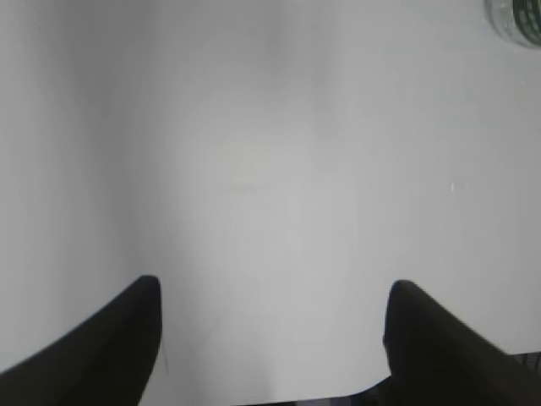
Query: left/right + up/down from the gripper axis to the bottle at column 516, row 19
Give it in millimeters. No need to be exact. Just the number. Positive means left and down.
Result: -135, -81
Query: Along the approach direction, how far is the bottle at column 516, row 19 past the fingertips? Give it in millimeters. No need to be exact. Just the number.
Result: 157
